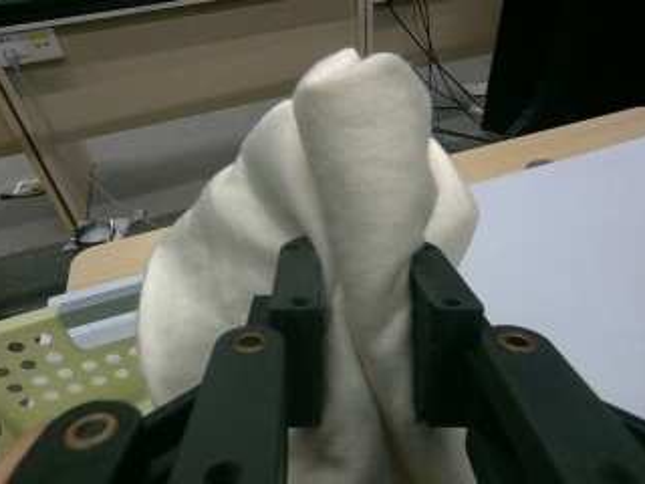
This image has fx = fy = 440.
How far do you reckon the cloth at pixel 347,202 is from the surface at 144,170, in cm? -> 211.4 centimetres
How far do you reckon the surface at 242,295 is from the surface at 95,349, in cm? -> 20.0 centimetres
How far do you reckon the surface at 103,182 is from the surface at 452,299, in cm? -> 214.0 centimetres
